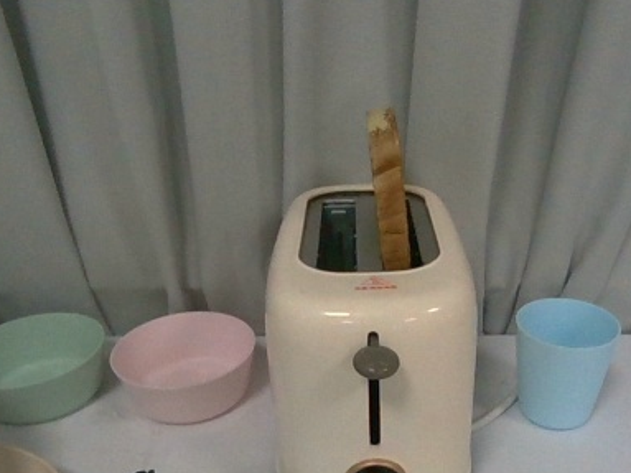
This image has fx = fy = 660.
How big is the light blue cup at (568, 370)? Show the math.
Physical size ≈ 10.2 cm
Edge pixels: (568, 299), (568, 429)
Size in the image = 429 - 299 = 130 px
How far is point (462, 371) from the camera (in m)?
0.385
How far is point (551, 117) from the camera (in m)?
0.505
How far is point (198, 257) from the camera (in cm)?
57.9
